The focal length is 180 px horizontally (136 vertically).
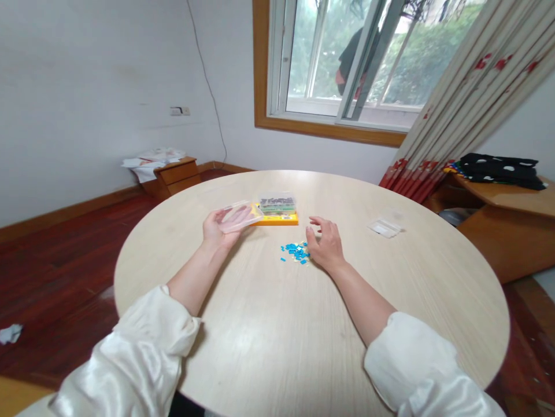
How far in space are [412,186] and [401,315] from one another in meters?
1.755

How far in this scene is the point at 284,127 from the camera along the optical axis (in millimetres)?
1899

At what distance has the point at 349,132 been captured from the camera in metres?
1.646

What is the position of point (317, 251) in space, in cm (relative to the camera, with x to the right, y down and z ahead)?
(7.5, 10.6, 33.9)

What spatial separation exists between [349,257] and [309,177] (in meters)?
0.514

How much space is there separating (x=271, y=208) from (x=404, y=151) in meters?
1.514

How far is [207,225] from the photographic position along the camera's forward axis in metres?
0.359

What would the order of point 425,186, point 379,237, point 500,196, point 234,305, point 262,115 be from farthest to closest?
1. point 262,115
2. point 425,186
3. point 500,196
4. point 379,237
5. point 234,305

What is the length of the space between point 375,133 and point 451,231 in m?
1.517

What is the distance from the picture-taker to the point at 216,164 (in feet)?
8.300

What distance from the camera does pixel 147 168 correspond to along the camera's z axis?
4.852ft

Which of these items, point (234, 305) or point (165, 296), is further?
point (234, 305)

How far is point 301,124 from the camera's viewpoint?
1.744 m

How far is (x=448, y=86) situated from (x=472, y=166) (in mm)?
674

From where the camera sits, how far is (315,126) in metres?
1.692

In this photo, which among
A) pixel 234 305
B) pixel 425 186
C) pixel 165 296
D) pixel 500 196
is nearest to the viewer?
pixel 165 296

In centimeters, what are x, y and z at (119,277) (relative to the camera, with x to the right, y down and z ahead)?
(-28.0, 16.3, 33.6)

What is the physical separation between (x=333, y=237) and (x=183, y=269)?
26.2 cm

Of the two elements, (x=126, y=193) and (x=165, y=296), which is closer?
(x=165, y=296)

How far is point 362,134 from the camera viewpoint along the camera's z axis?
1.654 metres

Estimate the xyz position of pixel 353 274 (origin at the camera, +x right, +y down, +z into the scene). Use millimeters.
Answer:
(133, 153, 317)

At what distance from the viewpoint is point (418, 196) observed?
1.652 metres

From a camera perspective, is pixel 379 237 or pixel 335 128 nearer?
pixel 379 237
